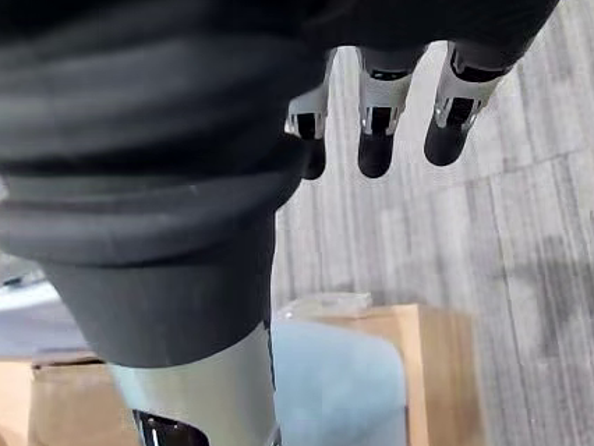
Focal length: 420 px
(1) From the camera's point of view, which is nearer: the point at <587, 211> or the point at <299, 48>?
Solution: The point at <299, 48>
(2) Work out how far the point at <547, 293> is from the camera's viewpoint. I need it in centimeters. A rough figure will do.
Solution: Approximately 53 centimetres
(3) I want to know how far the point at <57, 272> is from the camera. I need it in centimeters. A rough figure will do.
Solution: Approximately 6 centimetres
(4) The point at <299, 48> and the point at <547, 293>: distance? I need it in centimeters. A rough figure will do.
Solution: Approximately 59 centimetres
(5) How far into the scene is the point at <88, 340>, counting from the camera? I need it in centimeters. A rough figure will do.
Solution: Approximately 7 centimetres
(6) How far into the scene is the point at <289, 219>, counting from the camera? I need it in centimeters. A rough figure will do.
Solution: Approximately 83 centimetres
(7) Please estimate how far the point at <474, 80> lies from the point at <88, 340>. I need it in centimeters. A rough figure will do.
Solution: Approximately 12 centimetres
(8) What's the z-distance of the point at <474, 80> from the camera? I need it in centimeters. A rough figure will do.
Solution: Approximately 12 centimetres
